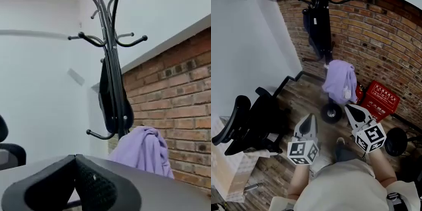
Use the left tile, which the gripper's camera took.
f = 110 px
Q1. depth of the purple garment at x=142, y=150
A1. Around 24.2 cm.

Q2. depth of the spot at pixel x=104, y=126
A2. Around 122.0 cm.

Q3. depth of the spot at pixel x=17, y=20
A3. Around 89.0 cm.

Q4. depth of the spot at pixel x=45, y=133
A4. Around 101.9 cm.

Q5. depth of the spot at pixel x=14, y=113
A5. Around 87.0 cm.

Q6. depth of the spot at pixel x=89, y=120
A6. Around 114.7 cm.

